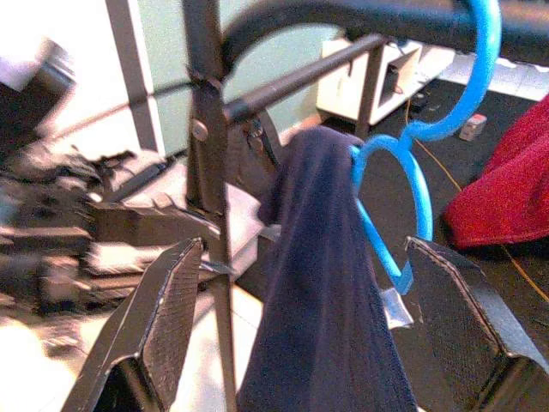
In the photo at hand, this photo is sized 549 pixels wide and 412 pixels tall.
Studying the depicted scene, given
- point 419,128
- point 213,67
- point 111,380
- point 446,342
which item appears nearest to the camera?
point 111,380

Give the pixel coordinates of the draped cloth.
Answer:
[330,284]

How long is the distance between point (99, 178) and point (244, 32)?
0.859m

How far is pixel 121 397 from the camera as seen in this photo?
0.067m

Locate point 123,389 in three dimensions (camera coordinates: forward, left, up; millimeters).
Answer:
(66, 29, -37)

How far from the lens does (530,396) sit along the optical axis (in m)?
0.067

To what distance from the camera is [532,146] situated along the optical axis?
1.123 metres

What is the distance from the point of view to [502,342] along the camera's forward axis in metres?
0.066

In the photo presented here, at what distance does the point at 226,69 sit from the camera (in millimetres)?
182

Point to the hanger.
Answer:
(403, 164)

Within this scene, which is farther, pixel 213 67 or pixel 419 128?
pixel 213 67

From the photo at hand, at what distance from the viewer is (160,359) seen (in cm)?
7.4

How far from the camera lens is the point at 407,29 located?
0.129 metres

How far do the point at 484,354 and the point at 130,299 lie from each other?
0.076 m

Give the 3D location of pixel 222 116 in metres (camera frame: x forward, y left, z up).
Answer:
(0.193, 0.029, 0.047)

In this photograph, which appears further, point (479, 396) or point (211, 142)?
point (211, 142)

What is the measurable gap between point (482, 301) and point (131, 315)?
0.251 ft

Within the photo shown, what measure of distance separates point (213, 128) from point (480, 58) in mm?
129

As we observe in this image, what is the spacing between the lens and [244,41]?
17.5 centimetres
